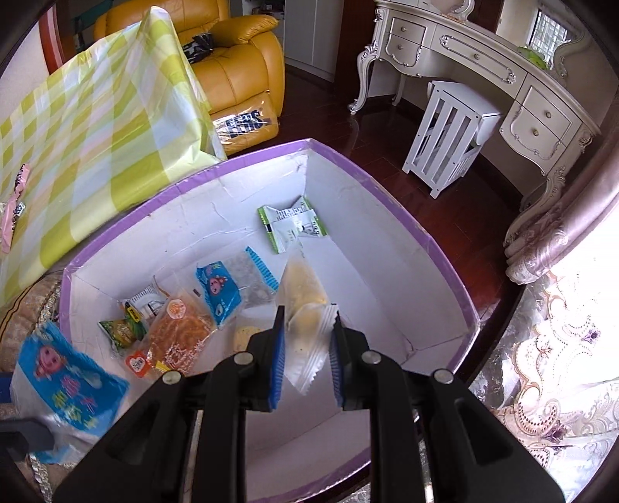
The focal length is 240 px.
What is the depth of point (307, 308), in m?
0.102
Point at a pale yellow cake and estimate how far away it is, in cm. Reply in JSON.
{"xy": [306, 306], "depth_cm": 10.2}
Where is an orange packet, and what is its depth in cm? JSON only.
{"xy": [180, 333], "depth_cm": 19.4}
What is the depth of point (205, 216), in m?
0.240
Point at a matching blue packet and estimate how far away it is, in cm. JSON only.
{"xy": [219, 290], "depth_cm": 21.8}
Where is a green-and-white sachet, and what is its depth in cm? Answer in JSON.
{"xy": [292, 226], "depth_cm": 27.5}
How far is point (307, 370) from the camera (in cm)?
10.3
